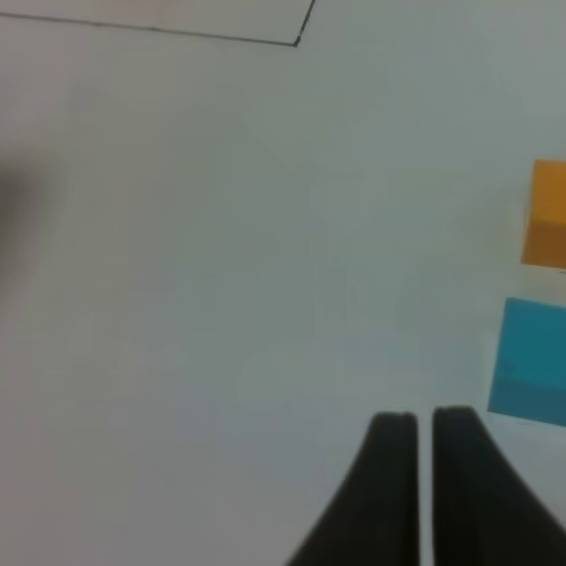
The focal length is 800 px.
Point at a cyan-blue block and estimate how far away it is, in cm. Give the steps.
Location: (543, 365)
Edges: (535, 419), (554, 306)
Apparent size = sqrt((554 - 535)**2 + (419 - 306)**2) = 115 px
True size ~ 5.2 cm
Depth = focal length * true size / apparent size = 800 * 5.2 / 115 = 36.2 cm
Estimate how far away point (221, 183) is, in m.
0.456
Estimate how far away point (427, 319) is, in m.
0.404
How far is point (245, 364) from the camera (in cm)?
39.0
